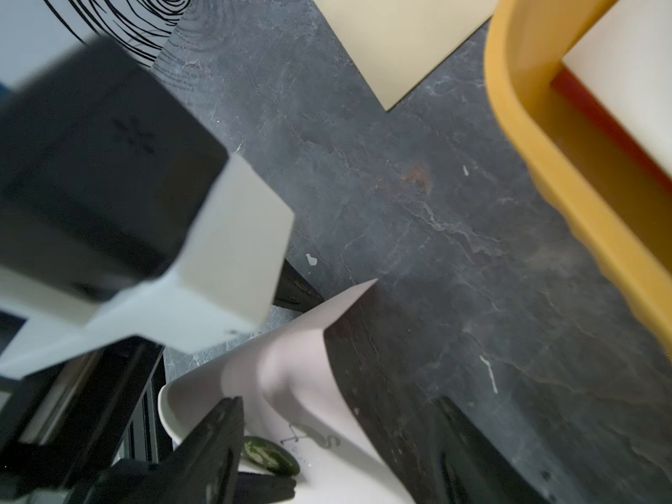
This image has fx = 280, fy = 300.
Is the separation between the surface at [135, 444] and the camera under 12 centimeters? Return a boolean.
False
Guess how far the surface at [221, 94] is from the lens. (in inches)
12.2 inches.
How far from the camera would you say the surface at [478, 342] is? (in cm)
12.7 centimeters.
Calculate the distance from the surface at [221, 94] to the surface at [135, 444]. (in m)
0.337 meters.
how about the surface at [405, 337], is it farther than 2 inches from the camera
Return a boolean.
True
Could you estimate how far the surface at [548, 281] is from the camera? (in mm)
118 millimeters.
